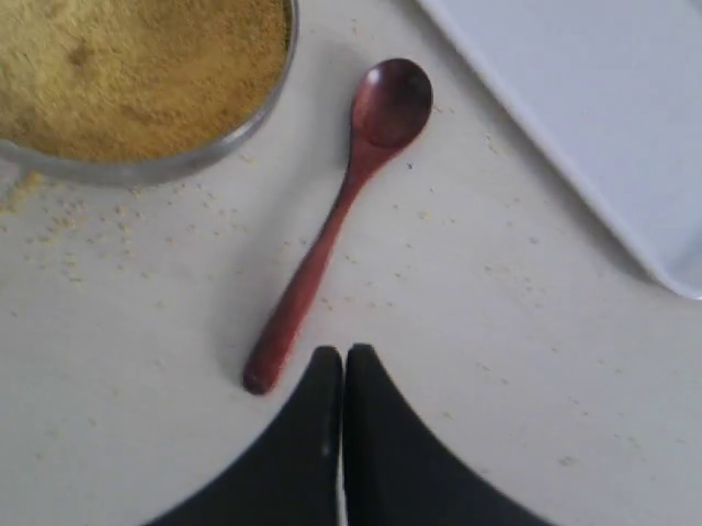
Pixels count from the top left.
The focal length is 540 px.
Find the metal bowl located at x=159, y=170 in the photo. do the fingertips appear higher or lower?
lower
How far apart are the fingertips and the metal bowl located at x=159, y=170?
11.4 cm
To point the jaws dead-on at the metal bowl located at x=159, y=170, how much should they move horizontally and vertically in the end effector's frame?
left 6.6 cm and up 2.7 cm
